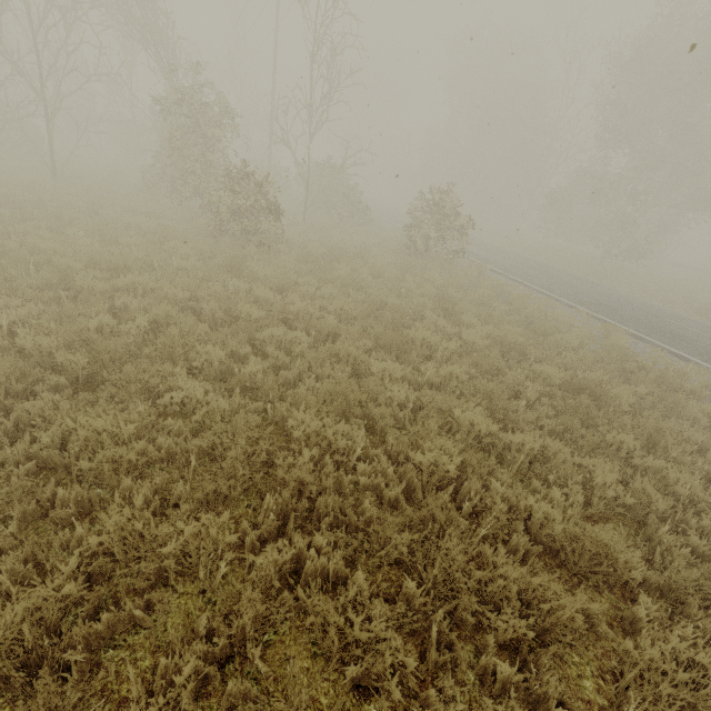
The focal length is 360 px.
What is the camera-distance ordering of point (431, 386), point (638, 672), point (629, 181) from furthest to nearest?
1. point (629, 181)
2. point (431, 386)
3. point (638, 672)

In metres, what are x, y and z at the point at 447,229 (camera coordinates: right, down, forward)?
(4.20, -5.78, 16.30)

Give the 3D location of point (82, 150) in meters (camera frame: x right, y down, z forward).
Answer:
(-19.10, -14.35, 24.89)

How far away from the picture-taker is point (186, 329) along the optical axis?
219 inches

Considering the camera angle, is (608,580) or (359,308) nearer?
(608,580)

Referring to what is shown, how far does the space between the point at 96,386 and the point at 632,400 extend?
937 cm

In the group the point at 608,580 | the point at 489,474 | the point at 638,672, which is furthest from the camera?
the point at 489,474

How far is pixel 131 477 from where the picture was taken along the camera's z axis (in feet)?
12.9

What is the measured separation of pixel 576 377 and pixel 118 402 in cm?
822

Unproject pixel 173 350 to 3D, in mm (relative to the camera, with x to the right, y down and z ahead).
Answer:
(-2868, -79, 5613)

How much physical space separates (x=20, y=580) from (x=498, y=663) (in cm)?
388

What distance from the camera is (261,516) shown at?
361 centimetres

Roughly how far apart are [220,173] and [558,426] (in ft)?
47.6

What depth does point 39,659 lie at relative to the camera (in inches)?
96.0

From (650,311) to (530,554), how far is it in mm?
15801

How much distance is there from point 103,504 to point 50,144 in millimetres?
18790

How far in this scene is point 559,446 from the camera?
5605 millimetres

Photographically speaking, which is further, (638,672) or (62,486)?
(62,486)

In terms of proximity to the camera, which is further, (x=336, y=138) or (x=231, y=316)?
(x=336, y=138)

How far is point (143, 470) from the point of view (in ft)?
13.1

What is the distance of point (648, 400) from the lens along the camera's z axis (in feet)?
23.1

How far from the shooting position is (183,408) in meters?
4.86

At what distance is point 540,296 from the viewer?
563 inches
